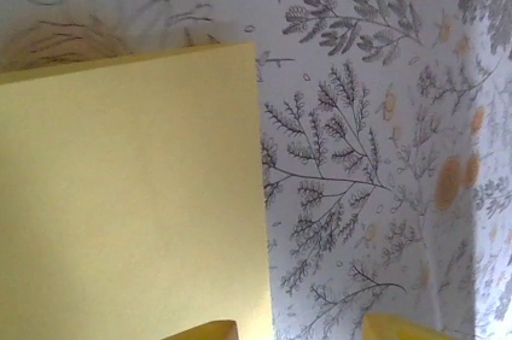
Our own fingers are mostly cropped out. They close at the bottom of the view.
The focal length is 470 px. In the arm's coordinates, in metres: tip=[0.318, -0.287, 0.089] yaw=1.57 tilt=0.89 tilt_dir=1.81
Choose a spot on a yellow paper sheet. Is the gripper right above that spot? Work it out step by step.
Yellow paper sheet: at (62, 245)
Spot straight below the gripper: (129, 253)
Offset right in the image ≈ -0.019 m
Offset up in the image ≈ 0.010 m
Image right, in the arm's axes = (cos(yaw), sin(yaw)) = (cos(1.57), sin(1.57)) = (0.001, 1.000)
Image up, in the arm's axes = (-sin(yaw), cos(yaw)) = (-1.000, 0.001)
Move = offset right × image right + offset up × image up = -0.019 × (0.001, 1.000) + 0.010 × (-1.000, 0.001) = (-0.010, -0.019) m
Target = tip + move = (0.318, -0.287) + (-0.010, -0.019) = (0.308, -0.306) m
Distance to move = √((-0.010)² + (-0.019)²) = 0.021 m
Lined up (within 0.02 m)? 0.021 ≥ 0.02, so no
